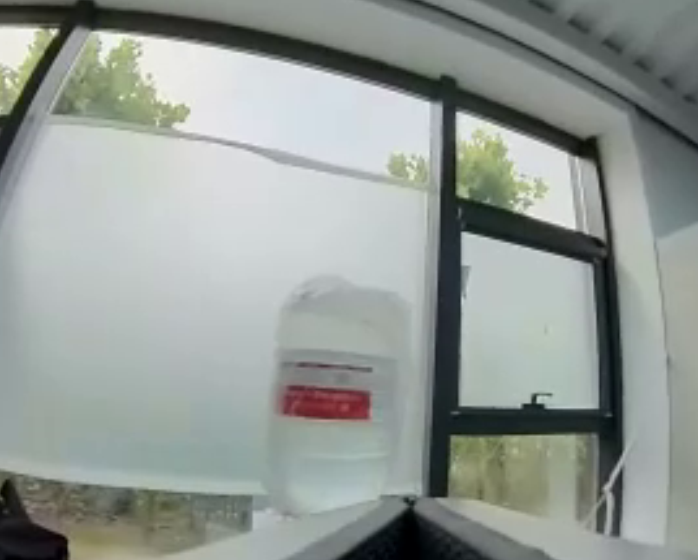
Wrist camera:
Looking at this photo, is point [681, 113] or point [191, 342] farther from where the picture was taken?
Point [681, 113].
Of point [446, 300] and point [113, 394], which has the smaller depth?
Point [113, 394].
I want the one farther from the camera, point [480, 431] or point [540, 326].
Point [540, 326].
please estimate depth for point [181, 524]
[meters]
1.1 metres.
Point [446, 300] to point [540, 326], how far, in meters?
0.5 metres.
